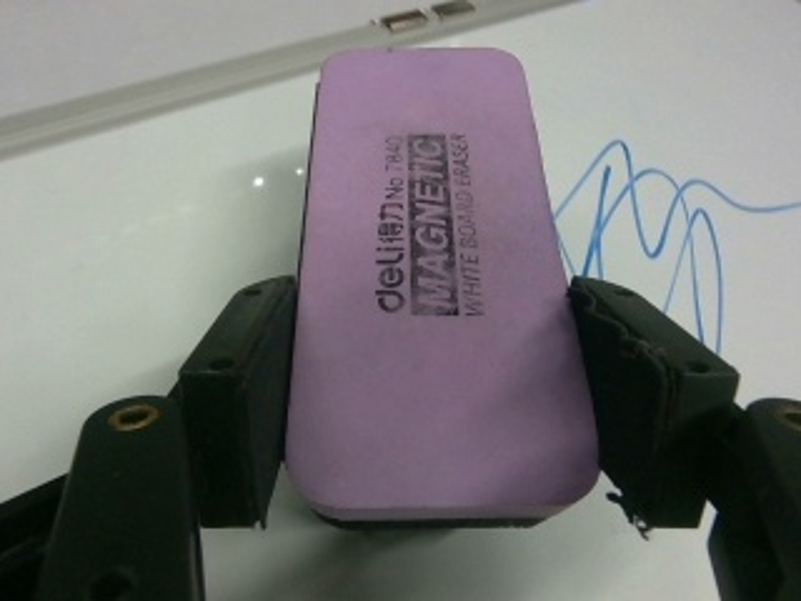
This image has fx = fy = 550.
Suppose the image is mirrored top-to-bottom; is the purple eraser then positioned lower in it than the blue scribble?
No.

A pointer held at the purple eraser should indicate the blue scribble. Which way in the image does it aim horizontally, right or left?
Right.

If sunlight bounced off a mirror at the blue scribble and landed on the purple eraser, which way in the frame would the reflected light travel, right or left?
Left.

